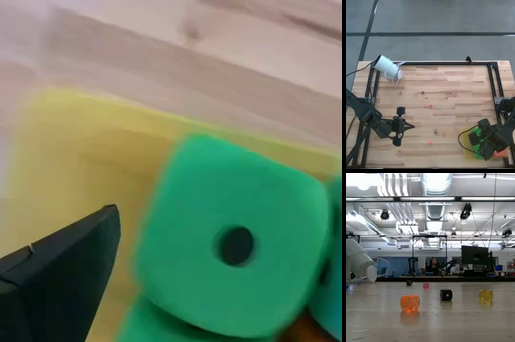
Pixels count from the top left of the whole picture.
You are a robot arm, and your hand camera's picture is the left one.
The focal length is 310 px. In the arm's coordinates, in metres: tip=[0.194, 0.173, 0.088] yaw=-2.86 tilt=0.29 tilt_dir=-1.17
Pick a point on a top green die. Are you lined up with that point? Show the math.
Top green die: at (233, 239)
Spot straight below the gripper: (239, 209)
Offset right in the image ≈ -0.003 m
Offset up in the image ≈ -0.013 m
Image right, in the arm's axes = (cos(yaw), sin(yaw)) = (cos(-2.86), sin(-2.86)) = (-0.961, -0.278)
Image up, in the arm's axes = (-sin(yaw), cos(yaw)) = (0.278, -0.961)
Move = offset right * image right + offset up * image up = -0.003 * (-0.961, -0.278) + (-0.013) * (0.278, -0.961) = (-0.001, 0.013) m
Target = tip + move = (0.194, 0.173) + (-0.001, 0.013) = (0.193, 0.186) m
Distance to move = sqrt((-0.001)^2 + 0.013^2) = 0.013 m
Lined up (within 0.02 m)? 0.013 < 0.02, so yes
